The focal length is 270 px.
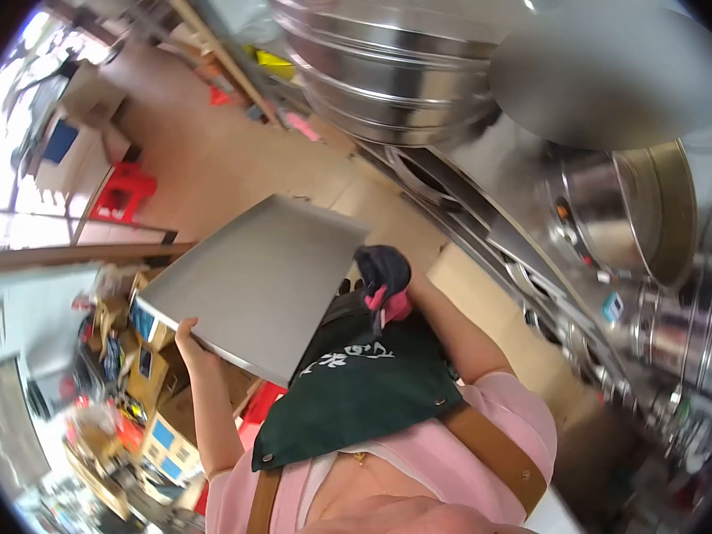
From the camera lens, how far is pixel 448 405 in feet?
0.722

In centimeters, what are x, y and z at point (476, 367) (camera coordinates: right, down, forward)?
(19.6, 16.3, 39.3)

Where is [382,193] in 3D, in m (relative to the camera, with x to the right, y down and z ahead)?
(0.127, -0.360, 1.297)

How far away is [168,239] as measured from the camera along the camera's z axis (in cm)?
128.6

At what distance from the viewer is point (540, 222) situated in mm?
621

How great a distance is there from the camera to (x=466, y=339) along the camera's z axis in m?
0.398

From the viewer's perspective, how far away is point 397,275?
391mm

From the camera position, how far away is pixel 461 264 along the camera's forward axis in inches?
56.09

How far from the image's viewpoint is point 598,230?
0.422 m

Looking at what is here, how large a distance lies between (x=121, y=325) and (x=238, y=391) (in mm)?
585

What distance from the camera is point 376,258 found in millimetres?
395

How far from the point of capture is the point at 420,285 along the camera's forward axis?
0.413m

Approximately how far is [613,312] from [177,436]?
4.810ft

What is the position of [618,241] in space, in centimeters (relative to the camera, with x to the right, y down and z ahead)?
(59.4, -6.7, 39.7)
